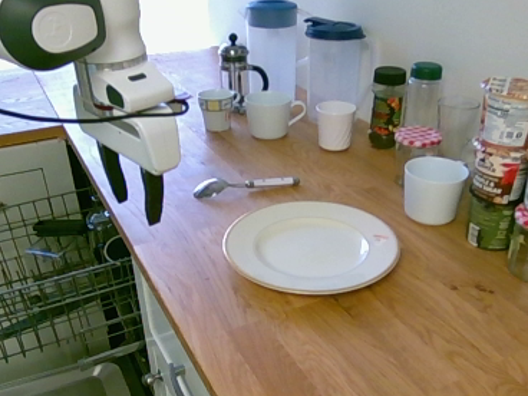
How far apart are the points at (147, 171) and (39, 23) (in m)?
0.210
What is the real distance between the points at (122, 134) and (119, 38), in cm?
11.5
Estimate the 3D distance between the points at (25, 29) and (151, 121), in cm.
15.6
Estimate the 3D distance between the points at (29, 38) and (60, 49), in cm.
3.2
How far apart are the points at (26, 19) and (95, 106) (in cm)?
15.8
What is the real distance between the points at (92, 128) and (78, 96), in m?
0.045
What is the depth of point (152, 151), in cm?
65.0
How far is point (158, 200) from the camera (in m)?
0.743
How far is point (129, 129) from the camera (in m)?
0.677
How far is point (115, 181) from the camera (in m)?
0.793
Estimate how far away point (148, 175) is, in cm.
70.3
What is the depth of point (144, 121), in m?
0.636
